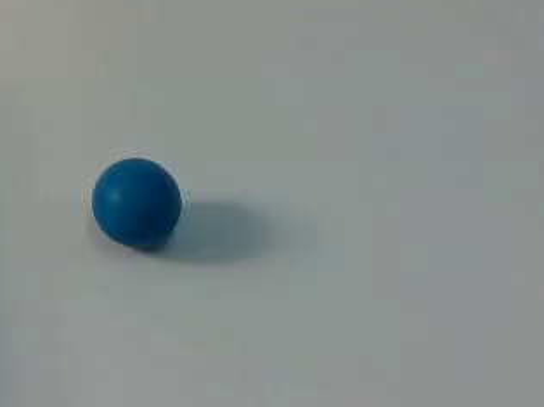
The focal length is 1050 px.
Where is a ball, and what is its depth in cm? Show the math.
Location: (139, 203)
Edge pixels: (93, 188), (179, 217)
Size in pixels = √((179 − 93)² + (217 − 188)²) = 91 px
Real size ≈ 4.3 cm
Distance from the camera = focal length × real size ÷ size in pixels = 1050 × 4.3 ÷ 91 = 49.6 cm
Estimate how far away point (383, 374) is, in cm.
47.2
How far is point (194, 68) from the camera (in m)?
0.62
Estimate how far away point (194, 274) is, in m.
0.51
